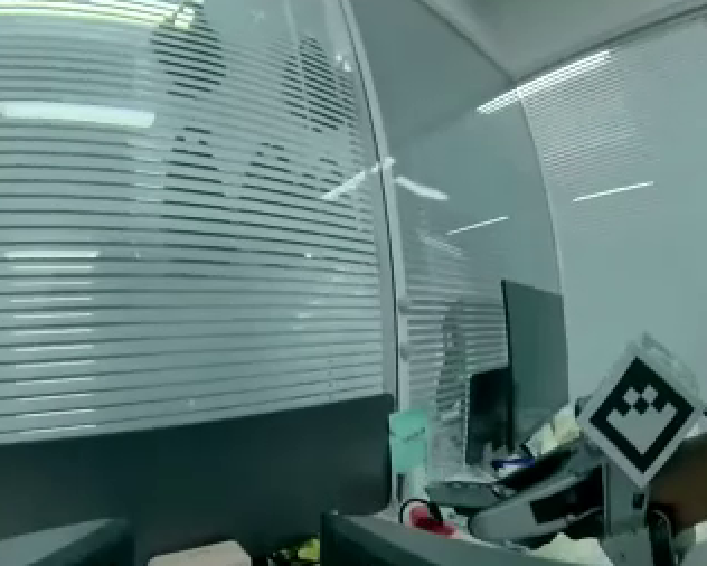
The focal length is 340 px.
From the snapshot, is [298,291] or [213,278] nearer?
[213,278]

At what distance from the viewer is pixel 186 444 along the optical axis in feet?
1.224

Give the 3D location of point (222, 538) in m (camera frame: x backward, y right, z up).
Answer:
(-0.376, -0.168, -0.371)

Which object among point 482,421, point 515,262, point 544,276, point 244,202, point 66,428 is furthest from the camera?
point 544,276

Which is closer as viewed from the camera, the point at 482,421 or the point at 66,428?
the point at 66,428

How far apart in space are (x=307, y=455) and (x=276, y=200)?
46.0 cm

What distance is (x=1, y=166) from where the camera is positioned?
1.026ft

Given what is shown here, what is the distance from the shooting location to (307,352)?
24.05 inches

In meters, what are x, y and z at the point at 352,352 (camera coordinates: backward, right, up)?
(-0.688, 0.001, -0.138)

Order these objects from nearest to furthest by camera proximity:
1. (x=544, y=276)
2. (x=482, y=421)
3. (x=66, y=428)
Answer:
(x=66, y=428), (x=482, y=421), (x=544, y=276)

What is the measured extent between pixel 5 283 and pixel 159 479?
0.349 meters

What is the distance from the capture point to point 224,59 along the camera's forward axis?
0.629 m

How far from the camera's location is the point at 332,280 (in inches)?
27.05

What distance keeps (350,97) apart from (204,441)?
0.854 metres

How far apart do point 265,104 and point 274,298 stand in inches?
16.09

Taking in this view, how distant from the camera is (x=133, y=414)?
1.224 feet

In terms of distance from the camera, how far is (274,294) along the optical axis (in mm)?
586

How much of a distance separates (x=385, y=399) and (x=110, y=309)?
0.515 m

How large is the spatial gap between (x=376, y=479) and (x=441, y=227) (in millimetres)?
691

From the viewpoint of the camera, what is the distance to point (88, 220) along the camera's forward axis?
392 millimetres

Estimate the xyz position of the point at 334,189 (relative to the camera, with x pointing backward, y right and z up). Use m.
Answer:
(-0.744, -0.035, 0.201)

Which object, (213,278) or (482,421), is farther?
(482,421)

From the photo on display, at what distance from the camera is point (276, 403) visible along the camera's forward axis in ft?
1.769
